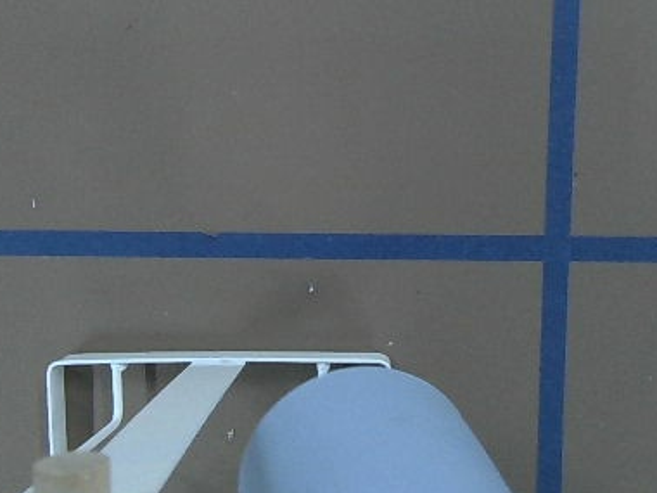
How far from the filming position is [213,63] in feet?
1.029

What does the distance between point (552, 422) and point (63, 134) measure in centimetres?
22.3

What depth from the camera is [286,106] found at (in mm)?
313

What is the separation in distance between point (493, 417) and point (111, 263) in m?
0.163

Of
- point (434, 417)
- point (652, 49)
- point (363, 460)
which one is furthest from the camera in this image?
point (652, 49)

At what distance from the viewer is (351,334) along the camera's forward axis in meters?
0.315

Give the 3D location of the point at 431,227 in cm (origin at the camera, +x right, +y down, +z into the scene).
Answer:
(4.0, -0.7, 31.2)

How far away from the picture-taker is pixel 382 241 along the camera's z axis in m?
0.313

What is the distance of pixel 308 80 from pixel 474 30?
0.215 ft

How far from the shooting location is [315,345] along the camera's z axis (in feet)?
1.038

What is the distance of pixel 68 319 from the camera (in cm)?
32.2

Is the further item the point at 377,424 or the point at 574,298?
the point at 574,298

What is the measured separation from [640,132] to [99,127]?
20.8 cm

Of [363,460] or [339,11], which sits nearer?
[363,460]

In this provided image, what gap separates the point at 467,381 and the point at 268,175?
0.369 ft

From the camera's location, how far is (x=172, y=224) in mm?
317

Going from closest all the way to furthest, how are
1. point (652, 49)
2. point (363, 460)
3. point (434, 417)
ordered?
point (363, 460), point (434, 417), point (652, 49)

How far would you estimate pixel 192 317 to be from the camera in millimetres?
319

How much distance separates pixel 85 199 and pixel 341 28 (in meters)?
0.119

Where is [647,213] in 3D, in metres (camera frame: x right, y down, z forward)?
(0.123, -0.013, 0.307)

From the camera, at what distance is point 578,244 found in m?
0.309

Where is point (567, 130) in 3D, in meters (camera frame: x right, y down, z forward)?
(0.092, -0.044, 0.307)

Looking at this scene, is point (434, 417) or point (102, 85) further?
point (102, 85)
